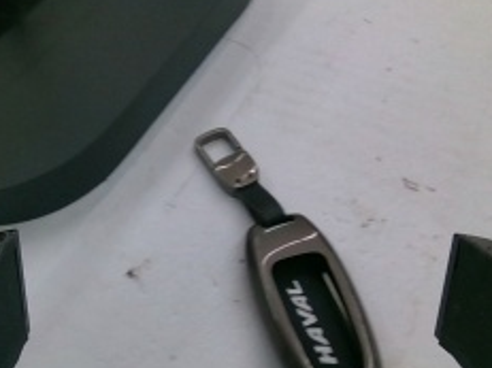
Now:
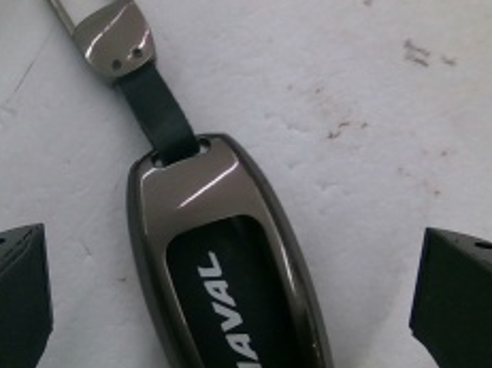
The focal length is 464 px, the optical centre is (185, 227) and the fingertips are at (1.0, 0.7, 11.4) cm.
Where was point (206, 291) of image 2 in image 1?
[292, 302]
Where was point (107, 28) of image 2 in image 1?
[232, 163]
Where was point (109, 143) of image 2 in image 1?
[230, 224]
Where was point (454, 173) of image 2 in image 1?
[444, 248]
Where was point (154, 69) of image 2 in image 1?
[258, 184]
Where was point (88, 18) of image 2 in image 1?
[221, 159]
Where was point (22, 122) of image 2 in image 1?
[178, 211]
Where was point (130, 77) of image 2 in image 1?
[245, 188]
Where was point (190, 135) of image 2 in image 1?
[282, 213]
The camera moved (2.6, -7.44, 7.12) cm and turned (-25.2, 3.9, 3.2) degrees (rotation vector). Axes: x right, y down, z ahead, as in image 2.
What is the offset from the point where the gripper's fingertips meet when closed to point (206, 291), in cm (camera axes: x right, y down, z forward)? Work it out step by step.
Match in image 1: (292, 302)
Lens distortion: small
Without the rotation = (292, 302) rotated by (25.2, -3.9, -3.2) degrees = (260, 89)
Shift in y = 89 - 291 = -202 px
Pixels from centre = 89 - 227 = -138 px
Depth = (focal length * move down - pixels from centre * move ahead) / shift = (464 * (-7.44) - (-138) * 7.12) / (-202) = (-3452.16 - (-982.56)) / (-202) = -2469.6 / (-202) = 12.2 cm
Right of the camera = (x - centre x) * depth / focal length = (206 - 185) * 12.2 / 464 = 0.6 cm
Down from the camera = (y - centre y) * depth / focal length = (291 - 227) * 12.2 / 464 = 1.7 cm
Offset = (right, down, depth) - fingertips = (0.6, 1.7, 12.2) - (1.0, 0.7, 11.4) = (-0.4, 1.0, 0.8) cm
Between the fingers? maybe
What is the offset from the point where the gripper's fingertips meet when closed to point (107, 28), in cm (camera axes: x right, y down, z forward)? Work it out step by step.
Match in image 1: (232, 163)
Lens distortion: small
Without the rotation = (232, 163) rotated by (25.2, -3.9, -3.2) degrees = (195, -76)
Shift in y = -76 - 28 = -104 px
Pixels from centre = -76 - 227 = -303 px
Depth = (focal length * move down - pixels from centre * move ahead) / shift = (464 * (-7.44) - (-303) * 7.12) / (-104) = (-3452.16 - (-2157.36)) / (-104) = -1294.8 / (-104) = 12.4 cm
Right of the camera = (x - centre x) * depth / focal length = (107 - 185) * 12.4 / 464 = -2.1 cm
Down from the camera = (y - centre y) * depth / focal length = (28 - 227) * 12.4 / 464 = -5.3 cm
Offset = (right, down, depth) - fingertips = (-2.1, -5.3, 12.4) - (1.0, 0.7, 11.4) = (-3.1, -6.0, 1.0) cm
Between the fingers? no
